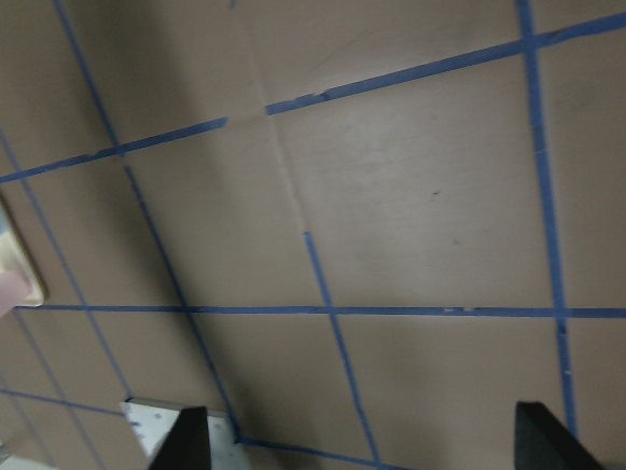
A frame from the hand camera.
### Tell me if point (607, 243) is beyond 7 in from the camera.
yes

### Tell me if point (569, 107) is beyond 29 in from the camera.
no

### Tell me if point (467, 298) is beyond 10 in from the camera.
yes

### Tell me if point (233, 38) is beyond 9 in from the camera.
yes

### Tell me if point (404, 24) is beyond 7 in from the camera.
yes

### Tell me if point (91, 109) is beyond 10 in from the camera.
yes

